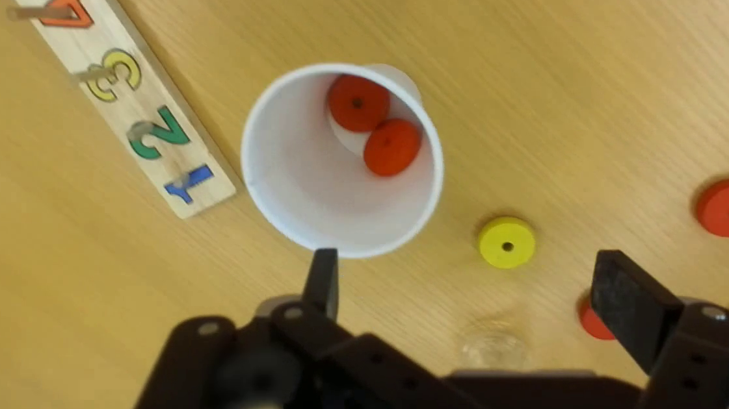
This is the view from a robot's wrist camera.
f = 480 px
<question>Does the gap between the lens and the surface at x=487, y=82 exceed 17 cm?
(A) Yes
(B) No</question>
<answer>A</answer>
<question>Work out whether the surface at x=662, y=180 or the surface at x=350, y=318 is the more distant one.
(A) the surface at x=350, y=318
(B) the surface at x=662, y=180</question>
<answer>A</answer>
<question>Tell me the distance from the viewpoint to the surface at x=188, y=36.
(A) 30.5 cm
(B) 62.3 cm</question>
<answer>A</answer>
<question>How far into the scene is the surface at x=623, y=292, counting from the camera?
(A) 6.8 cm
(B) 13.9 cm</question>
<answer>B</answer>
<question>What's the depth to the surface at x=32, y=203?
(A) 80.8 cm
(B) 171.5 cm
(C) 38.0 cm
(D) 364.3 cm</question>
<answer>C</answer>
<question>Please tell me the depth of the surface at x=510, y=361 as seen from the camera.
(A) 138.9 cm
(B) 70.4 cm
(C) 35.7 cm</question>
<answer>C</answer>
<question>how far the surface at x=188, y=36 from the surface at x=662, y=180
(A) 31.0 cm
(B) 15.8 cm</question>
<answer>A</answer>
